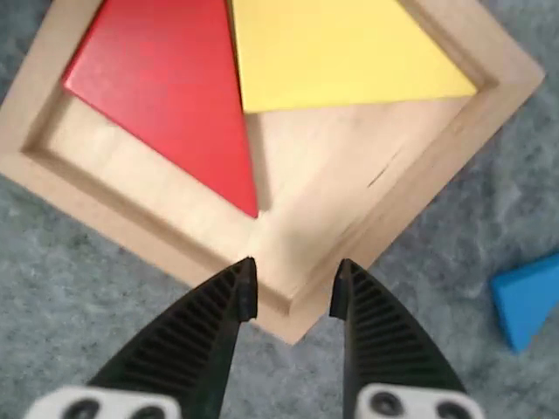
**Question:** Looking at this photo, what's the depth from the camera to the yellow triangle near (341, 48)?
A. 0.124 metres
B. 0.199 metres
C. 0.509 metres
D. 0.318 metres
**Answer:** A.

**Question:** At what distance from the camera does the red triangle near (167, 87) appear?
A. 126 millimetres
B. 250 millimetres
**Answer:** A.

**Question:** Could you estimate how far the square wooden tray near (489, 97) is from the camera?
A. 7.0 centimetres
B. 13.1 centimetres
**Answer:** B.

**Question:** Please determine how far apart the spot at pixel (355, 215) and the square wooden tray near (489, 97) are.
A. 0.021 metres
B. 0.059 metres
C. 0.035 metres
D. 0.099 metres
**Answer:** B.

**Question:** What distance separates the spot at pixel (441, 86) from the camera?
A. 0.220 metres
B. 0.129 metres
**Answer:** B.

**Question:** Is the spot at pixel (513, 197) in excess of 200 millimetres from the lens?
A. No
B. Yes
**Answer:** A.

